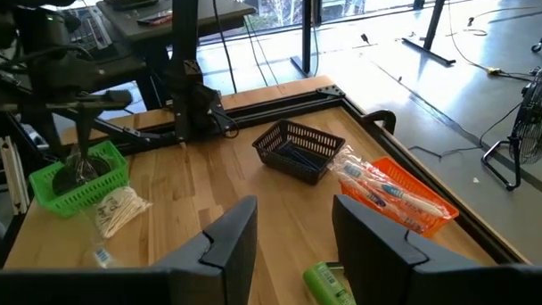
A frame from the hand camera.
Q1. In three-dimensional space, how far apart are the surface at (517, 26) and the surface at (395, 96)?
A1. 8.3 ft.

Q2. In three-dimensional space, how far apart are the surface at (19, 202) and the surface at (299, 50)?
A2. 10.3 ft.

Q3. In three-dimensional space, how far apart are the surface at (480, 52) and the surface at (81, 67)?
A3. 12.4 ft.

Q4. which one is more distant the surface at (517, 26) or the surface at (480, 52)
A4. The surface at (517, 26).

Q5. What distance is the surface at (299, 50) from the camera at?
A5. 10.9 ft.

Q6. which of the surface at (19, 202) and the surface at (81, 67) does the camera see from farther away
A6. The surface at (19, 202).

